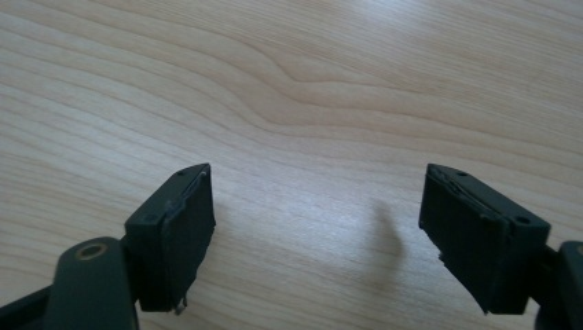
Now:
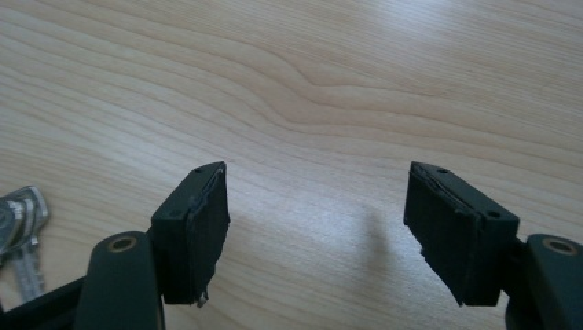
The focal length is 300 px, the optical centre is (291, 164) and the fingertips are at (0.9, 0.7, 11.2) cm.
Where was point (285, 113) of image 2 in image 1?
[265, 113]
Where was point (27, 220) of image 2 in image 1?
out of view
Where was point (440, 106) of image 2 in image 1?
[430, 104]
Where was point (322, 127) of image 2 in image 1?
[306, 128]
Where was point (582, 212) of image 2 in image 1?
[571, 213]
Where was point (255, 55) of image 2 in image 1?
[229, 47]
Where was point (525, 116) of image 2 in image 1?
[514, 113]
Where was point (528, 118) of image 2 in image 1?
[517, 116]
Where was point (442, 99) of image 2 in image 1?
[431, 96]
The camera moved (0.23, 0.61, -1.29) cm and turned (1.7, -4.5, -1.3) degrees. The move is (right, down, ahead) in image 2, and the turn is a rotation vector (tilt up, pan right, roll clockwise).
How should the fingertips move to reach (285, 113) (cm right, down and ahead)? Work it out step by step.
Same point in image 1: (265, 113)
Lens distortion: small
With the camera's turn undone = (265, 113) rotated by (-1.7, 4.5, 1.3) degrees = (290, 122)
Shift in y = 122 - 113 = 9 px, too small to triangulate
Estimated depth ≈ 14.3 cm
Right of the camera = (x - centre x) * depth / focal length = (285 - 291) * 14.3 / 300 = -0.3 cm
Down from the camera = (y - centre y) * depth / focal length = (113 - 164) * 14.3 / 300 = -2.4 cm
From the fingertips = (right, down, depth) - fingertips = (-0.3, -2.4, 14.3) - (0.9, 0.7, 11.2) = (-1.2, -3.1, 3.1) cm
Between the fingers? no
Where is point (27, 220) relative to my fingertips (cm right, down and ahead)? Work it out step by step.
Same point in image 1: out of view, so can't triangulate
Estimated depth ≈ 11.6 cm
Right of the camera = (x - centre x) * depth / focal length = (27 - 291) * 11.6 / 300 = -10.2 cm
Down from the camera = (y - centre y) * depth / focal length = (220 - 164) * 11.6 / 300 = 2.2 cm
From the fingertips = (right, down, depth) - fingertips = (-10.2, 2.2, 11.6) - (0.9, 0.7, 11.2) = (-11.1, 1.5, 0.4) cm
Between the fingers? no
